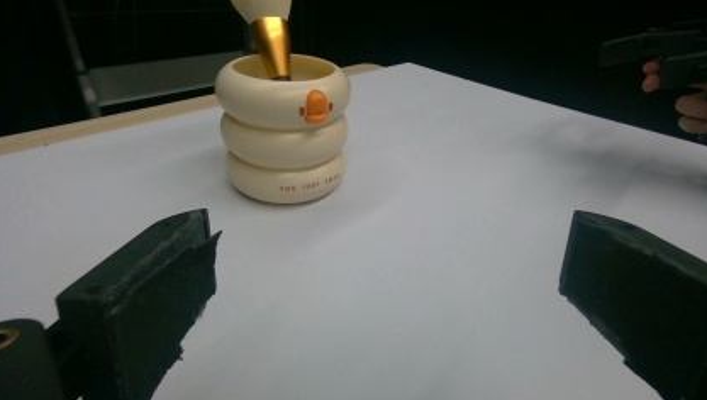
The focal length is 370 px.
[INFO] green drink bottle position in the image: Not in view
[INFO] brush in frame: True
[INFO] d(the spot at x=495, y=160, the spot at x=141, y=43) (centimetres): 174
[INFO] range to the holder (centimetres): 26
